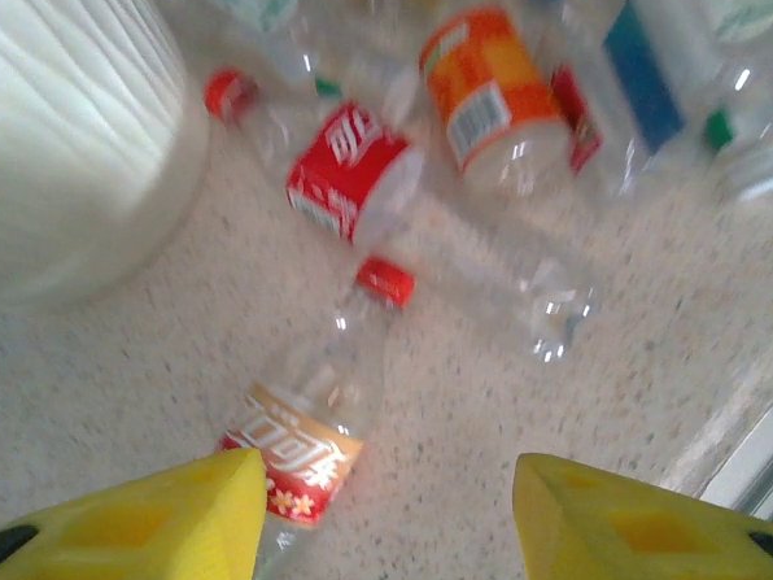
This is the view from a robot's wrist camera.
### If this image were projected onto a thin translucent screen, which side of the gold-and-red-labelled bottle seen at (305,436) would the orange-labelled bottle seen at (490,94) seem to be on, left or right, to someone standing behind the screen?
left

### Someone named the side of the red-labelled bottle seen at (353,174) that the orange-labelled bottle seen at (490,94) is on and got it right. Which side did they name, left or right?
right

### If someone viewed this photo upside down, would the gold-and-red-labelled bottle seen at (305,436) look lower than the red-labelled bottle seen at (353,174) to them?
no

